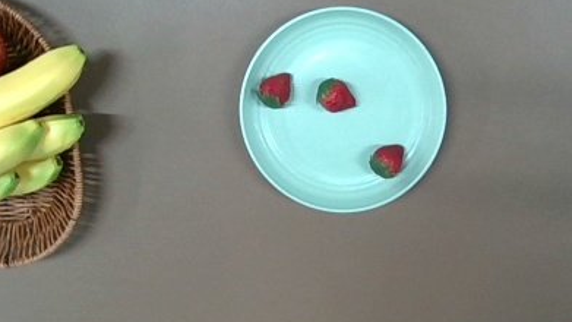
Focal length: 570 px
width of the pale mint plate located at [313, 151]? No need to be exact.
20 centimeters.
